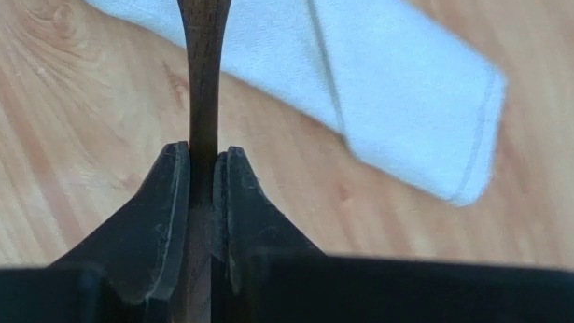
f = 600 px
**Distance from the spot at x=539, y=91 to the spot at x=289, y=309 (m)?**
0.401m

**Where along the depth axis is the spot at x=398, y=93, counting from the camera (m)?**
0.317m

**In terms of depth, which comes first from the camera: the spot at x=289, y=309 or the spot at x=203, y=78?**
the spot at x=289, y=309

**How far into the scene is the spot at x=33, y=245, counting from the camera (m)?**
0.268m

**i need the depth for the spot at x=387, y=74
Give it in m.**
0.313m

**At what distance from the camera does the spot at x=539, y=91 appear (m)?**
0.400m

**Distance between the spot at x=387, y=74 and the spot at x=203, y=78 please
Give it in m.**
0.207m

**If you stretched a string from the spot at x=398, y=93 straight to the spot at x=33, y=245, how long would it be (m)?**
0.194m

